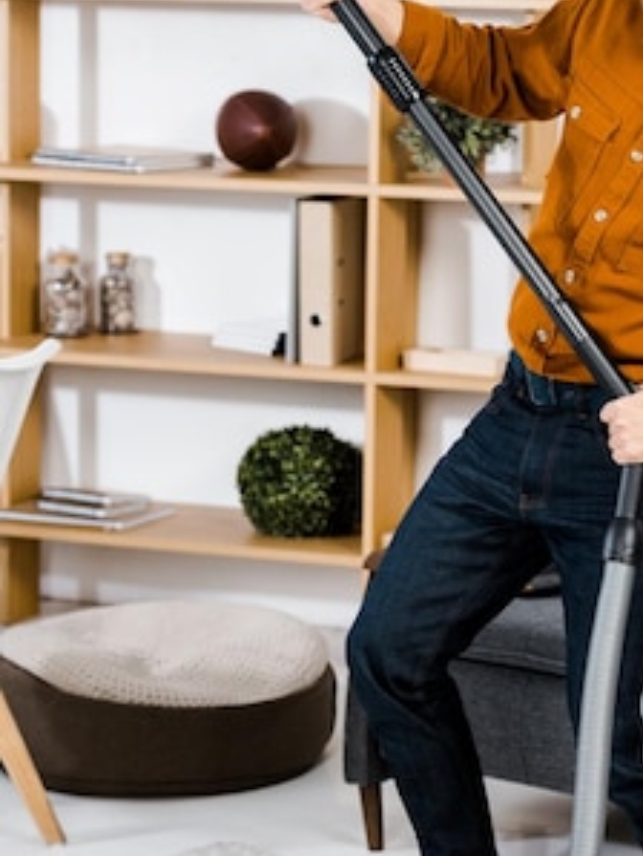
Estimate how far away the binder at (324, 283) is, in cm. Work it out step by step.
Endpoints: (330, 198), (327, 368)
Real size: about 33.0 cm
Size in the image = sqrt((330 - 327)^2 + (368 - 198)^2) = 170 px
Focal length: about 2740 px
Distance from the camera = focal length * real size / size in the image = 2740 * 33.0 / 170 = 531.9 cm
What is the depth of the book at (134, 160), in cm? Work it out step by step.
Endpoints: (32, 160), (214, 160)
Real size: about 35.9 cm
Size in the image = 214 - 32 = 182 px
Distance from the camera = focal length * real size / size in the image = 2740 * 35.9 / 182 = 540.5 cm
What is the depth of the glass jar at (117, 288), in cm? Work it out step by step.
Endpoints: (117, 251), (117, 335)
Real size: about 17.3 cm
Size in the image = 335 - 251 = 84 px
Distance from the camera = focal length * real size / size in the image = 2740 * 17.3 / 84 = 564.3 cm
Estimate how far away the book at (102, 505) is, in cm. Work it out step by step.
Endpoints: (37, 499), (151, 509)
Real size: about 22.8 cm
Size in the image = sqrt((151 - 37)^2 + (509 - 499)^2) = 114 px
Distance from the camera = focal length * real size / size in the image = 2740 * 22.8 / 114 = 548.0 cm
